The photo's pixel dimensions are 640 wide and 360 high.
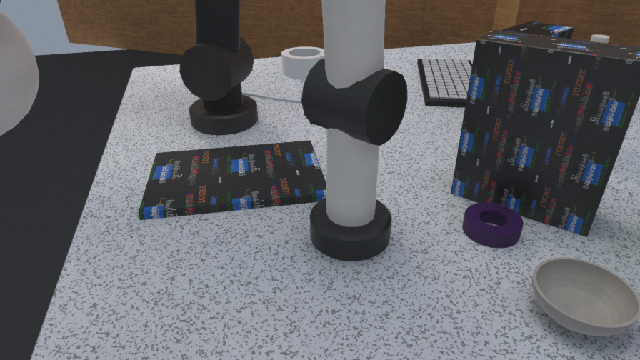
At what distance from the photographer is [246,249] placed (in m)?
0.506

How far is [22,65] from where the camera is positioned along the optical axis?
19.2 cm

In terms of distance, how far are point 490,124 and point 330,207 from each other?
0.219m

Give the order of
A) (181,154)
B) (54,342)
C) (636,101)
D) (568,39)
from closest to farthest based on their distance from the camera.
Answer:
1. (54,342)
2. (636,101)
3. (568,39)
4. (181,154)

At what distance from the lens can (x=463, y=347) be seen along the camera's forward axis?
389 mm

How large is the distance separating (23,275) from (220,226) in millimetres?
1607

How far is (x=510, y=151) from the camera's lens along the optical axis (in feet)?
1.742

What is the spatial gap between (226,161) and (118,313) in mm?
289

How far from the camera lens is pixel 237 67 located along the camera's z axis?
73.8 cm

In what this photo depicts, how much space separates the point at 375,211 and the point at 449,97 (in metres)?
0.467

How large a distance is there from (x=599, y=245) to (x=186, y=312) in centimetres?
45.7

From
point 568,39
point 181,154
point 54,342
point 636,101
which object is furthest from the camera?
point 181,154

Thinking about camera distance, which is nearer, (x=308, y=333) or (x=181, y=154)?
(x=308, y=333)

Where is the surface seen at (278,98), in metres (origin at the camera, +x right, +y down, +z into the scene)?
(-0.086, -0.166, 0.914)

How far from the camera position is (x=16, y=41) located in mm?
191

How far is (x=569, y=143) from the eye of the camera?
1.603ft

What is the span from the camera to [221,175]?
2.064 ft

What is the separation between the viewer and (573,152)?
49.0 cm

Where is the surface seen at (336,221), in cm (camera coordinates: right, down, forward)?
(1.8, 4.5, 48.6)

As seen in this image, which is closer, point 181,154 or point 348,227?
point 348,227

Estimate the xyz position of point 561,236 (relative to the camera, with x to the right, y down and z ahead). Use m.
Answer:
(0.283, 0.067, 0.523)

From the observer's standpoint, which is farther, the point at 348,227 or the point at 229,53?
the point at 229,53

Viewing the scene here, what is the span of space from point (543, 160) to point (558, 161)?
15mm
